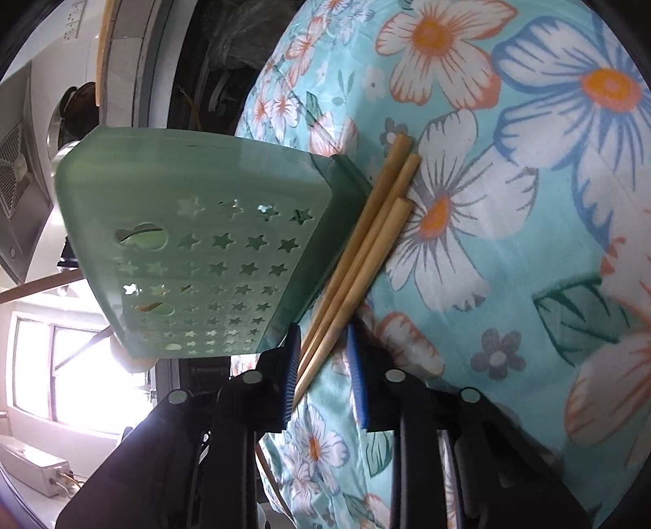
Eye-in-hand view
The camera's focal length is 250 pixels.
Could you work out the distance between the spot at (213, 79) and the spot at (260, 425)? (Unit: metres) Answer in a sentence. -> The distance separating the spot at (213, 79) and the spot at (260, 425) is roughly 0.856 meters.
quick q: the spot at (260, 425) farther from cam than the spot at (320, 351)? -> No
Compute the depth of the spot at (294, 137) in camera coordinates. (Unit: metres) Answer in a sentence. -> Relative to the camera, the spot at (294, 137) sits at a depth of 0.181 meters.
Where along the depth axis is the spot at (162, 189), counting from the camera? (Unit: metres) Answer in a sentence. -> The spot at (162, 189) sits 0.076 meters from the camera.
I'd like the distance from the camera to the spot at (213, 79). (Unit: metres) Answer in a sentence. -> The z-distance from the camera to the spot at (213, 79) is 0.553 meters.
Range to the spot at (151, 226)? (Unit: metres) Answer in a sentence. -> The camera sees the spot at (151, 226) at a depth of 0.086 meters.
